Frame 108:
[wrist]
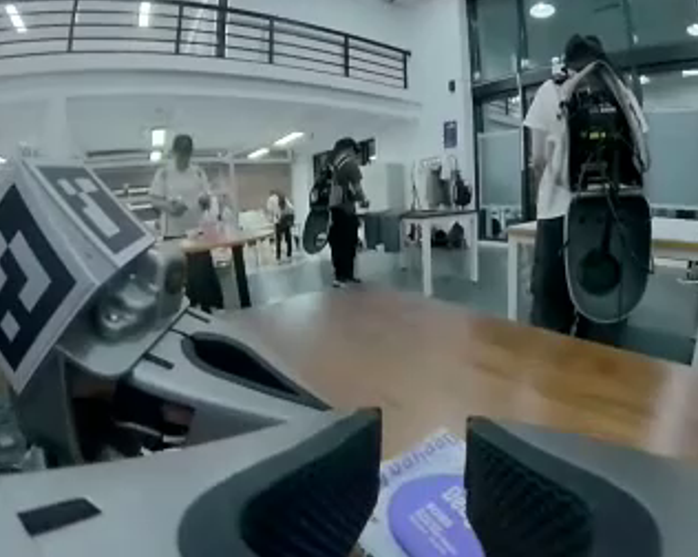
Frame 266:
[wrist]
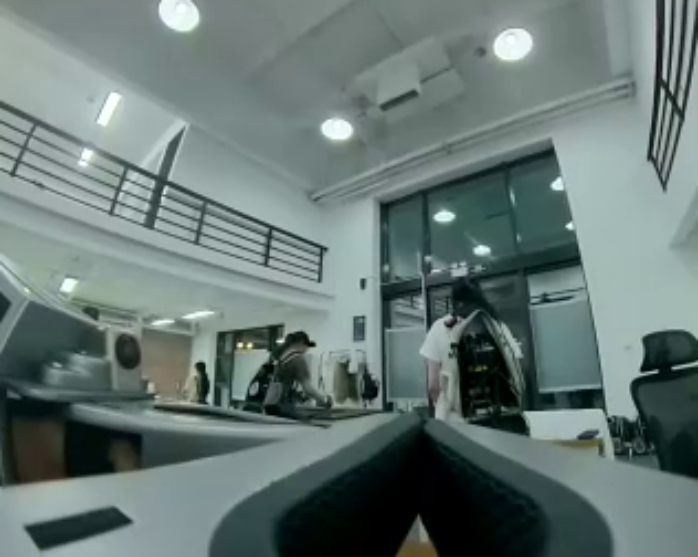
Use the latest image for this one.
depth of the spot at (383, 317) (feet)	18
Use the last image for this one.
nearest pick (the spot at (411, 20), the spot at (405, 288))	spot at (411, 20)
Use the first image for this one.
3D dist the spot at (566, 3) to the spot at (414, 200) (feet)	12
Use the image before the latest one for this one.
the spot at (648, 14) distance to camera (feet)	7
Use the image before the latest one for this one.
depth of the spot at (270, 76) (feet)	12
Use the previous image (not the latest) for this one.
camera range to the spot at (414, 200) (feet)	17
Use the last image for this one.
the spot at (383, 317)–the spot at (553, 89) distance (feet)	15
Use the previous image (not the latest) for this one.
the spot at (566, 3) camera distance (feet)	9
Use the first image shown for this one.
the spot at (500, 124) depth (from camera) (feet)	13
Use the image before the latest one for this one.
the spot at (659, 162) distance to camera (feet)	8
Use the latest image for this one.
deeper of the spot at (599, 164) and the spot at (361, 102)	spot at (361, 102)
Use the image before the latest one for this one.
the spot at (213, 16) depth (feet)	12
